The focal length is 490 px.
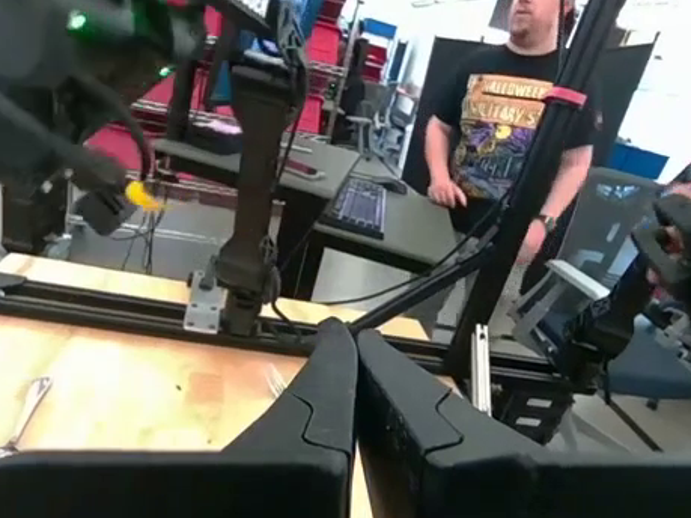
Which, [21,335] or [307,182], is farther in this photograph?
[307,182]

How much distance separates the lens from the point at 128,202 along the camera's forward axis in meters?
0.368

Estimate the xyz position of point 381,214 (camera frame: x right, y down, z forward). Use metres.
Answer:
(0.090, -0.113, 1.255)

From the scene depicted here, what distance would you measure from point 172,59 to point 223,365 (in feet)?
1.534

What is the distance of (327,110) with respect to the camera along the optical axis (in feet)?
8.285

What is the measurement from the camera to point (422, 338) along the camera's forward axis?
0.903 metres

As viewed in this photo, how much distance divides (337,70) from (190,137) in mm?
1384

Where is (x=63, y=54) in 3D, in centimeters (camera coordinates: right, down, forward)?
(-14.5, -10.5, 24.2)

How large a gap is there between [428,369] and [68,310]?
0.552 m

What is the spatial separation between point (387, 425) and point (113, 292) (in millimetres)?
754

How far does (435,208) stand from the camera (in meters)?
1.552

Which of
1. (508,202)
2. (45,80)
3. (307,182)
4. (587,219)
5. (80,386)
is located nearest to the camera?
(45,80)

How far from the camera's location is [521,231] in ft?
2.367

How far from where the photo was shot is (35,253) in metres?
2.256

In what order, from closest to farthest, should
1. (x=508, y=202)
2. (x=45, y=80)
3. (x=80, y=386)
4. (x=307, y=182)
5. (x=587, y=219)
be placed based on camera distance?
1. (x=45, y=80)
2. (x=80, y=386)
3. (x=508, y=202)
4. (x=307, y=182)
5. (x=587, y=219)

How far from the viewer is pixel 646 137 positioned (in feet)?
14.066

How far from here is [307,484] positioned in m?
0.035

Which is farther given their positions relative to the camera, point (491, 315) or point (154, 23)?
point (491, 315)

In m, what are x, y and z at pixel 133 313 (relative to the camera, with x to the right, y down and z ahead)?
(-0.316, 0.082, 0.706)

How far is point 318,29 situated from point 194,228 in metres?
1.287

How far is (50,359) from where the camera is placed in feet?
1.939

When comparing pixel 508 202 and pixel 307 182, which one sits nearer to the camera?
pixel 508 202

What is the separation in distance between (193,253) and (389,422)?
258.1 centimetres
